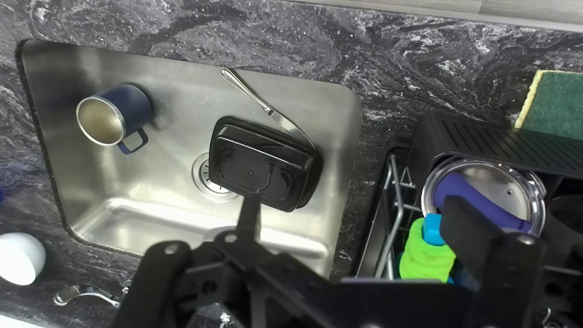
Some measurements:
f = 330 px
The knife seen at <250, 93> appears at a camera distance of 60.3 cm.
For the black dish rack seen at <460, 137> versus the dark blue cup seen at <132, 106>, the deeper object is the dark blue cup.
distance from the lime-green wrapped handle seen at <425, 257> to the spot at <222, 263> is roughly 17.9 cm
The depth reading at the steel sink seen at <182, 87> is 62.4 cm.
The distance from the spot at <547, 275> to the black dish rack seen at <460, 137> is 21.0 cm.
